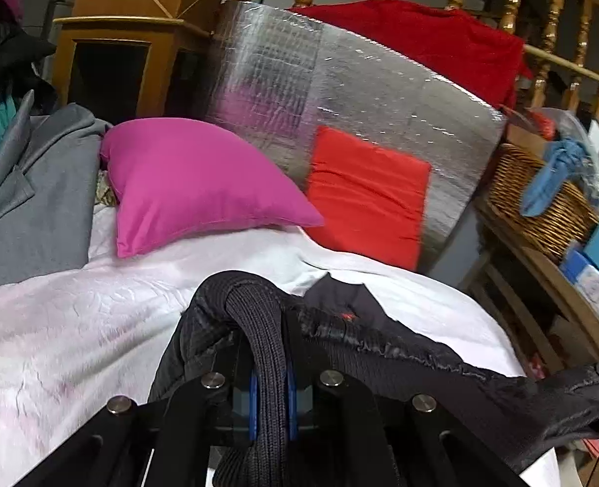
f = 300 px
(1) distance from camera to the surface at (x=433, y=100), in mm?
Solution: 851 millimeters
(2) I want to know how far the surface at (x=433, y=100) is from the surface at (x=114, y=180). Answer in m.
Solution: 0.938 meters
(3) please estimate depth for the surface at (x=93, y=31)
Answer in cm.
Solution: 52.1 centimeters
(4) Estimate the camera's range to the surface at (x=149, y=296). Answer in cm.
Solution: 43.5 centimeters
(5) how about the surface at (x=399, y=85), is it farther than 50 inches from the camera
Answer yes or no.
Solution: no
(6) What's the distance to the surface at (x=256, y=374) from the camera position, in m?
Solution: 0.086 meters
